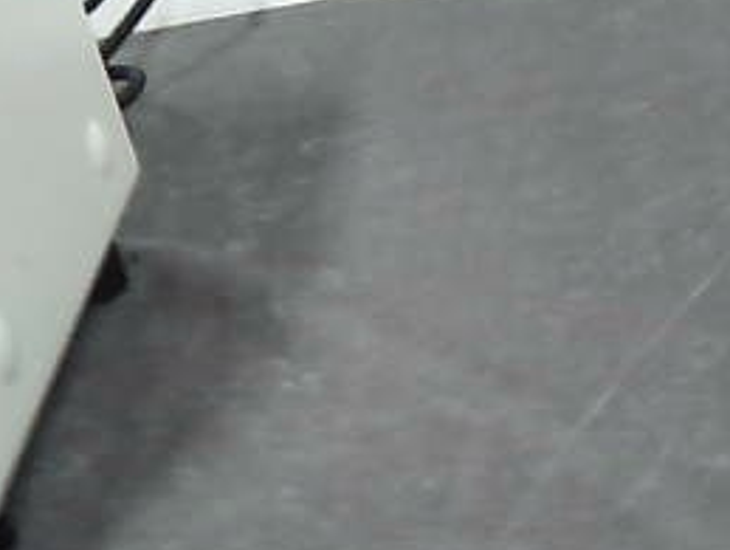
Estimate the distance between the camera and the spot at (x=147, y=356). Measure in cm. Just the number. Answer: 41.7
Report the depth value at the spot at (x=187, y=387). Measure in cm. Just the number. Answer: 39.6
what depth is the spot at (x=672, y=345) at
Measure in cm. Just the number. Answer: 36.1
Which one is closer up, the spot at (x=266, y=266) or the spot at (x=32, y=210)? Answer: spot at (x=32, y=210)
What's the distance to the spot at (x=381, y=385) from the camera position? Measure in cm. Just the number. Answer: 37.5
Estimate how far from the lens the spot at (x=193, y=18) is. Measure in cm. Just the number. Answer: 71.6
